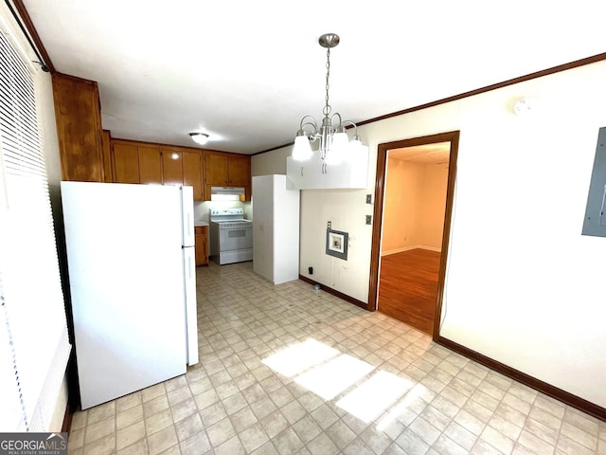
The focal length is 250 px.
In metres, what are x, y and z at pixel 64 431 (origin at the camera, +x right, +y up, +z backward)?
(-1.48, -1.27, -1.56)

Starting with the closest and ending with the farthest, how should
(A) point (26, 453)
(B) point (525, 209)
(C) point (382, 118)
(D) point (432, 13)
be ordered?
(A) point (26, 453)
(D) point (432, 13)
(B) point (525, 209)
(C) point (382, 118)

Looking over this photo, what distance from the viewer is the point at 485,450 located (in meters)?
1.51

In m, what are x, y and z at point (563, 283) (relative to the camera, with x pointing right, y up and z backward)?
(1.92, -0.42, -1.85)

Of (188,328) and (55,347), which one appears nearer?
(55,347)

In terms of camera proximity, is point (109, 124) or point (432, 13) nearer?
point (432, 13)

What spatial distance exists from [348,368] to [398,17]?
2.52 metres

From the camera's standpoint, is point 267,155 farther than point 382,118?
Yes

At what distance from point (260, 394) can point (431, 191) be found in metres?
6.57

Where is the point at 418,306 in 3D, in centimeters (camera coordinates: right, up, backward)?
(158, -108, -344)

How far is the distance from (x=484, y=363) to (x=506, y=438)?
0.78 metres

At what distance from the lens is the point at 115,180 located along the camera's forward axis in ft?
14.7

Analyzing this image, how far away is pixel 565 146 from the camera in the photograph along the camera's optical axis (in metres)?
1.78

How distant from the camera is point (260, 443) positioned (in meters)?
1.54

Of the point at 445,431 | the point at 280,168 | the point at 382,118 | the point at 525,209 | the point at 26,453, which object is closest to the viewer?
the point at 26,453

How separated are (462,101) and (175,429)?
3413 millimetres

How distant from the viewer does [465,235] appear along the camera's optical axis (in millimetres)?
2352

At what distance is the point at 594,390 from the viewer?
176 centimetres

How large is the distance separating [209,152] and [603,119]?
5.38 metres

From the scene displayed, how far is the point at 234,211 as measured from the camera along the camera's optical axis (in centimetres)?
594

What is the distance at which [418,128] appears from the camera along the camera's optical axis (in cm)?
262

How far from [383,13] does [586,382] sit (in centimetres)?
278

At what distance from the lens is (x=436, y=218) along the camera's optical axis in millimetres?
6727
